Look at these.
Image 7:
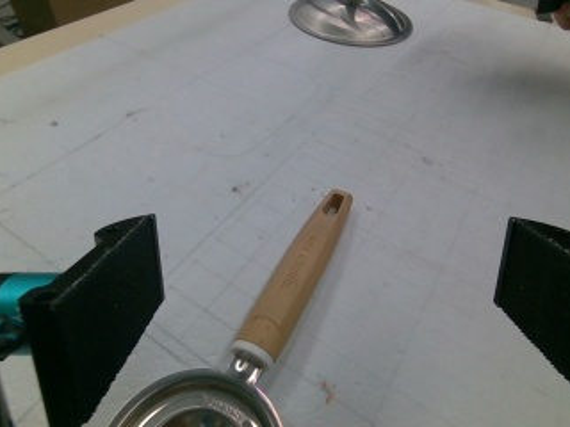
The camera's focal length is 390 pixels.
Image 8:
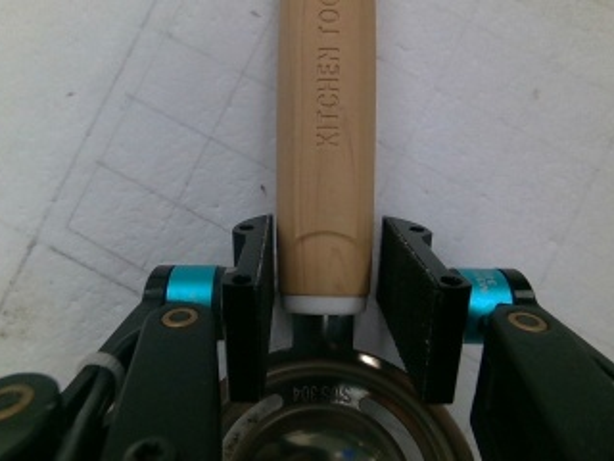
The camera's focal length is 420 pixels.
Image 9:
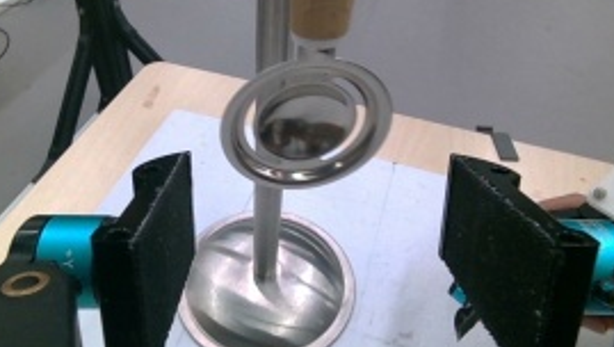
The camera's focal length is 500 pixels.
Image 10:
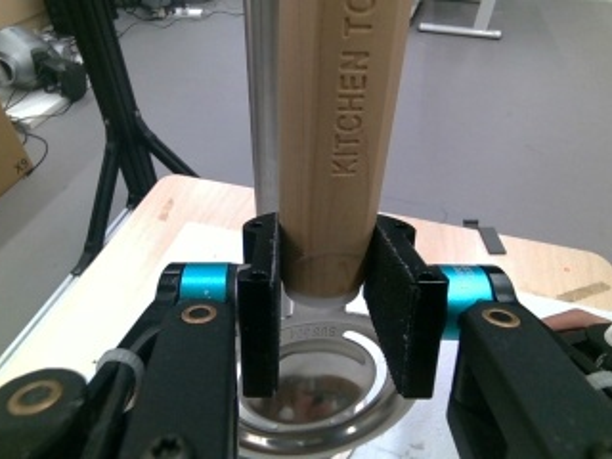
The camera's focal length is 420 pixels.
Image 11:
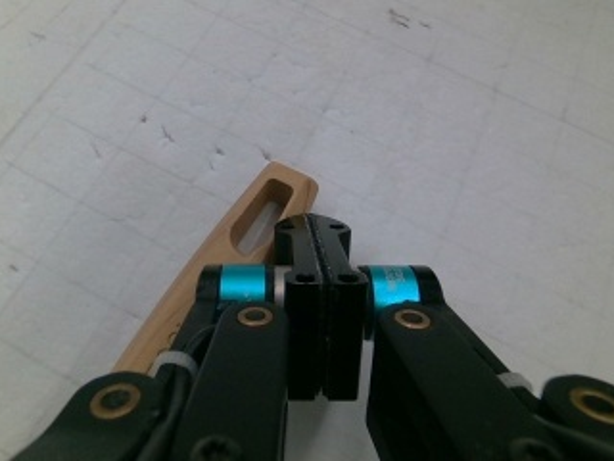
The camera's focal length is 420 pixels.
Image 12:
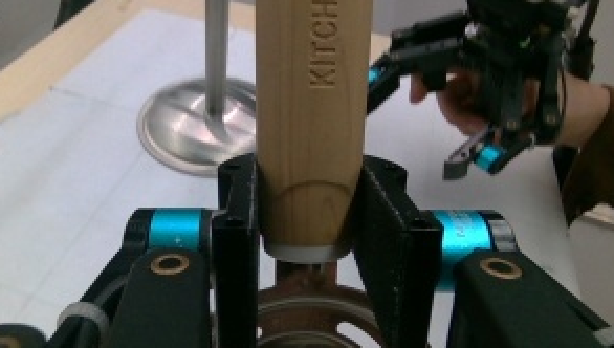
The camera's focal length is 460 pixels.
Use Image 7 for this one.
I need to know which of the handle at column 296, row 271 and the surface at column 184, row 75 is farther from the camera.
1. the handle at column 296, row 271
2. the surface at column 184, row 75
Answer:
2.
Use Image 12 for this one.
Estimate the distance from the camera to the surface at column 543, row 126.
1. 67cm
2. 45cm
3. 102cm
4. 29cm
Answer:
4.
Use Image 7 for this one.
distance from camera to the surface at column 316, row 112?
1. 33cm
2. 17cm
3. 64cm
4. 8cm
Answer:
1.
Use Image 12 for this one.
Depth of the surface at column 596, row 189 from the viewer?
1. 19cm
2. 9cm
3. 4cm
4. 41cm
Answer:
4.
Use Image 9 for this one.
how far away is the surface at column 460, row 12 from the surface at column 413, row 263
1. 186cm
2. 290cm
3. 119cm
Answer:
1.
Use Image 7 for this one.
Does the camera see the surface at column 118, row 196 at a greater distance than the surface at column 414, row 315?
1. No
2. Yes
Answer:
2.
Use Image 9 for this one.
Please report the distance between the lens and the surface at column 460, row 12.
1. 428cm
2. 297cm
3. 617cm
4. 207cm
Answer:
4.
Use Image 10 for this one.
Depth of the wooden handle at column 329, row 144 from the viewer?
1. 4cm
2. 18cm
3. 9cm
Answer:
3.
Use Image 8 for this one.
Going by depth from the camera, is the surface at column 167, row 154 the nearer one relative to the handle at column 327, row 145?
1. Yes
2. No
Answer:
2.
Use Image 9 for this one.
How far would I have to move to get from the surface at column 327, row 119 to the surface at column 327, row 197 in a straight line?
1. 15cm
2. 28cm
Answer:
2.
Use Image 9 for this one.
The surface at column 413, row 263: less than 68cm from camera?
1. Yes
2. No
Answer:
1.
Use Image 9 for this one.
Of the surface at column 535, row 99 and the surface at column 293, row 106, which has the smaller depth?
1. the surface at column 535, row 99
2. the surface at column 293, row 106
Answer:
2.
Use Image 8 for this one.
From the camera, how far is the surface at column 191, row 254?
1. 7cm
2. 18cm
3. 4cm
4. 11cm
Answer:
4.
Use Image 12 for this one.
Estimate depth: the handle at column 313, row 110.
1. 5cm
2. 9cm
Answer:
2.
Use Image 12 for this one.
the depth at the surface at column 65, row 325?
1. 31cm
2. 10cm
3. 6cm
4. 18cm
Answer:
3.
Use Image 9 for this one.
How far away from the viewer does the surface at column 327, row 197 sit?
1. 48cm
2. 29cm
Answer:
1.
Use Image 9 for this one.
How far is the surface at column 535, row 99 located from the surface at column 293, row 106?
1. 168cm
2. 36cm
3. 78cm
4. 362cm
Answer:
1.
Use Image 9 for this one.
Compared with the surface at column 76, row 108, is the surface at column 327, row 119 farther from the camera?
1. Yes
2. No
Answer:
2.
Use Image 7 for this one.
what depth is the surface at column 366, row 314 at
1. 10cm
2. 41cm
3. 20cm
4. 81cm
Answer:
3.
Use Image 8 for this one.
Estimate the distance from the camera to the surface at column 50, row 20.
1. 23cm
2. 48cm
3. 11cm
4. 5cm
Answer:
3.
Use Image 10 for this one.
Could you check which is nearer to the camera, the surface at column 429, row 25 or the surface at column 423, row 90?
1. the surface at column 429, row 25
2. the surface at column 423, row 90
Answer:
2.
